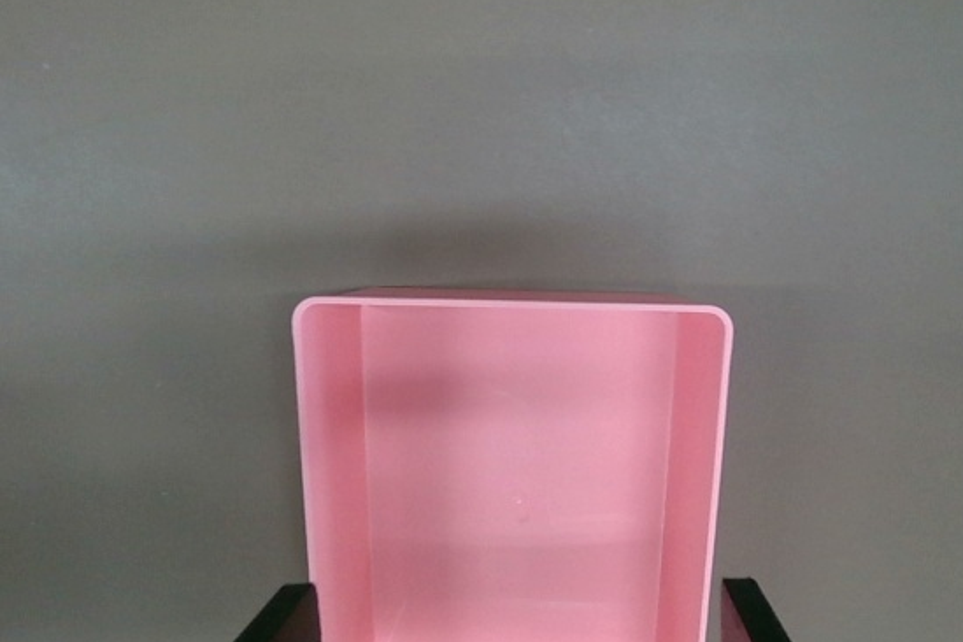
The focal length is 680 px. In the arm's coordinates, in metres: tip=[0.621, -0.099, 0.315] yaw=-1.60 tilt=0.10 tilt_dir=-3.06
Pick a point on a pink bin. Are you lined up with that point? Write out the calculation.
Pink bin: pixel (513, 448)
Where the gripper would land: (540, 335)
Error right in the image ≈ -0.021 m
Error up in the image ≈ -0.083 m
Image right, in the arm's axes = (cos(yaw), sin(yaw)) = (cos(-1.60), sin(-1.60)) = (-0.029, -1.000)
Image up, in the arm's axes = (-sin(yaw), cos(yaw)) = (1.000, -0.029)
Move = error right × image right + error up × image up = -0.021 × (-0.029, -1.000) + (-0.083) × (1.000, -0.029) = (-0.082, 0.023) m
Target = tip + move = (0.621, -0.099) + (-0.082, 0.023) = (0.539, -0.076) m
Distance to move = √((-0.082)² + 0.023²) = 0.085 m
Lined up (within 0.02 m)? 0.085 ≥ 0.02, so no
